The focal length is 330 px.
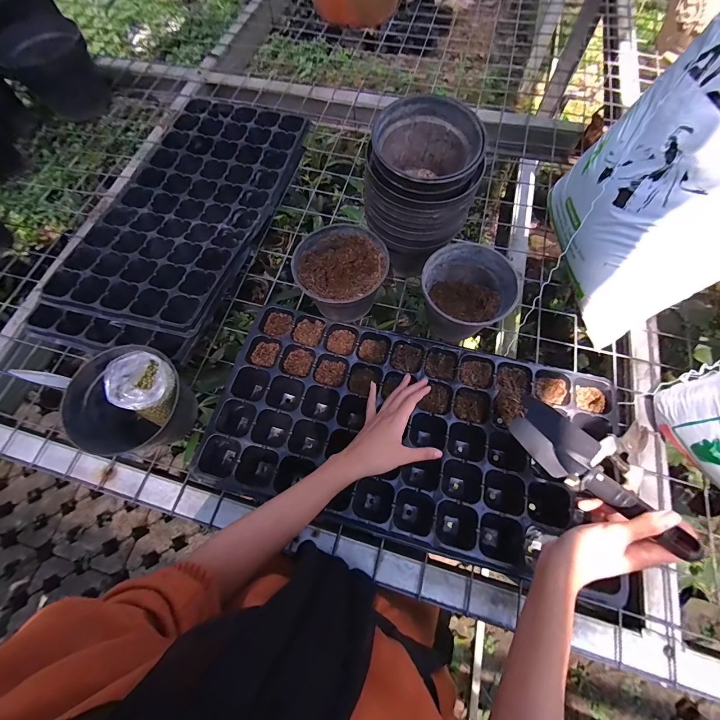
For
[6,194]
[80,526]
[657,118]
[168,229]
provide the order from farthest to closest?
[6,194] → [80,526] → [168,229] → [657,118]

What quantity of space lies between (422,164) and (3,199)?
2.51 m

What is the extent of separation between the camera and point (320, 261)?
482mm

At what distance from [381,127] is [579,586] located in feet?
1.75

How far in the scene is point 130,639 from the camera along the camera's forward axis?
0.720 feet

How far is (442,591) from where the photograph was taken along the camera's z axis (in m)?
0.39

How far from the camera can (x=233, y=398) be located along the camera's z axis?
0.46 meters

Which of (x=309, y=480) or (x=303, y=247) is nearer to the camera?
(x=309, y=480)

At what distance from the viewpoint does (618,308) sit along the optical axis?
1.551 feet

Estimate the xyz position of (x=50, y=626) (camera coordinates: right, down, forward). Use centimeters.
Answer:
(-19.5, 16.7, 20.6)

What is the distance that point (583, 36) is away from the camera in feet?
4.08

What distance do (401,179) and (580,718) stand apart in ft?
5.19

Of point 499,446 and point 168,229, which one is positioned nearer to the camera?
point 499,446

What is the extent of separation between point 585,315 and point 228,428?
54.9cm

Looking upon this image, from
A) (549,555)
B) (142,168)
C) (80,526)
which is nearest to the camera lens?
(549,555)

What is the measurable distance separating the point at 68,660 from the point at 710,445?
0.61 metres

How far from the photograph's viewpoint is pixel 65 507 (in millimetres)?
1264

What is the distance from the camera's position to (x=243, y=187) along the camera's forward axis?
2.012 feet

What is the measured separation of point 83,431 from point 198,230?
1.192ft

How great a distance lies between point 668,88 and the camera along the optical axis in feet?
1.25

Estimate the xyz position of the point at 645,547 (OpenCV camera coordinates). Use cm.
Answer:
(25.6, 16.9, 29.4)

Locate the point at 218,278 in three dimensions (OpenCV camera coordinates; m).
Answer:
(-0.219, -0.127, 0.508)

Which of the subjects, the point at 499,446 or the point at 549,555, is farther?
the point at 499,446
